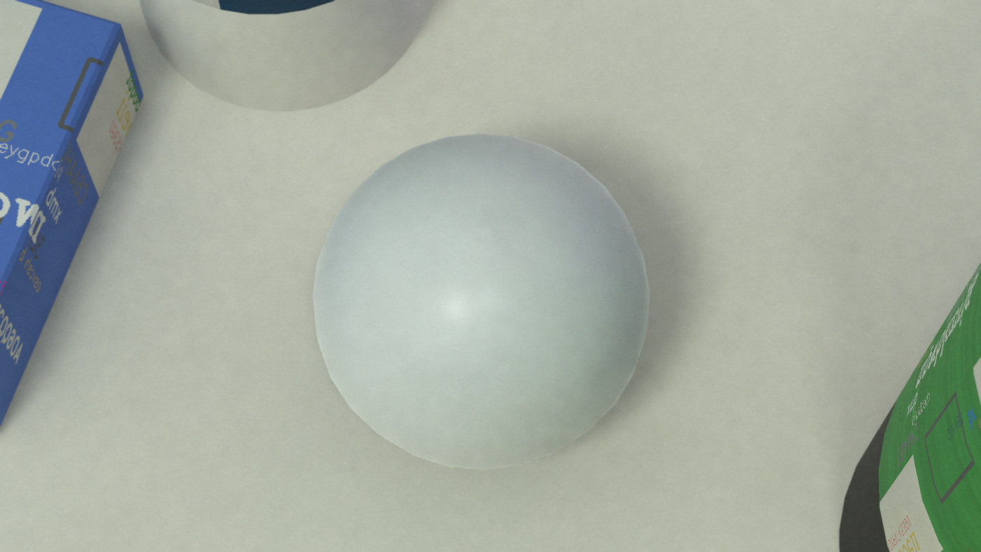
- In this picture, how far from the camera is point 614,383 in cm? Leave out the unit.
= 35.6
- Along the viewing direction, how far away is the ball at 481,301 in cm? Leave out the unit.
= 33.9
- How far back from the lens is point 314,135 in cm? Leave out the unit.
= 41.4
- Checking: how far is point 413,283 from my camera right now in cm? Leave out the unit.
= 34.1
- Depth to point 9,270, please. Measure in cm. Leave out the unit.
= 36.9
- nearer the camera? point 575,297 or point 889,134
= point 575,297
- Find the distance between point 132,145 and the camera. Measure in cm. Leave out the unit.
= 41.2
